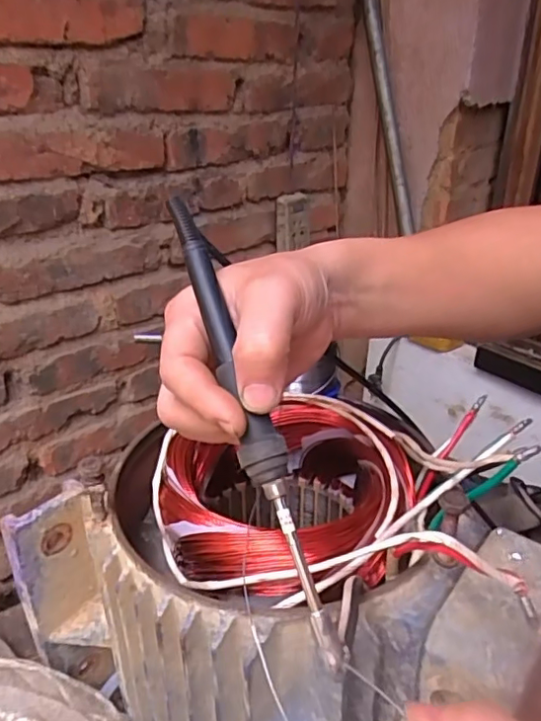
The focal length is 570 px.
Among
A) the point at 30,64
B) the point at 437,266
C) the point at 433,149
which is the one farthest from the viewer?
the point at 433,149

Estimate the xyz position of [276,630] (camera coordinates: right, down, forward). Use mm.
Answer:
(3, 136, 285)

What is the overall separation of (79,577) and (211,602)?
0.177 meters

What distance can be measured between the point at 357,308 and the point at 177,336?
0.376 ft

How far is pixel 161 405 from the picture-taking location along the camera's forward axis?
27.9cm

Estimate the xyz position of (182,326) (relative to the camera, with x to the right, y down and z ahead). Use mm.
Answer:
(-43, -16, 273)

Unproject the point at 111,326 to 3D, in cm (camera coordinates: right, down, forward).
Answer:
(-22.1, -4.7, 78.8)

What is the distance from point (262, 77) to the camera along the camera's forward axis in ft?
2.625

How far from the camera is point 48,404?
77.3 centimetres

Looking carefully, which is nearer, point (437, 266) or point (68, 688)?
point (437, 266)

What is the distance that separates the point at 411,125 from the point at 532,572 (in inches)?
29.81

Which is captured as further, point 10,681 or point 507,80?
point 507,80

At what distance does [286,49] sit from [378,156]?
25.6 cm

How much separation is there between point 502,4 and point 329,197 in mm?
366

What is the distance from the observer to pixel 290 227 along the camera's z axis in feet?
2.863

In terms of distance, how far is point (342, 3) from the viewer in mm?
857

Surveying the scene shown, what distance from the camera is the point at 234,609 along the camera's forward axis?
11.24 inches

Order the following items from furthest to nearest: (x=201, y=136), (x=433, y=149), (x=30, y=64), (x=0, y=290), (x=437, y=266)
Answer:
1. (x=433, y=149)
2. (x=201, y=136)
3. (x=0, y=290)
4. (x=30, y=64)
5. (x=437, y=266)

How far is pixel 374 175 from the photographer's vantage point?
99.8 cm

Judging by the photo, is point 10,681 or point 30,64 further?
point 30,64

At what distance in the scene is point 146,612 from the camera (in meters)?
0.313

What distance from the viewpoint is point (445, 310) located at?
35.5 cm

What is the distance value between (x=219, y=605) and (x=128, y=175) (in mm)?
593
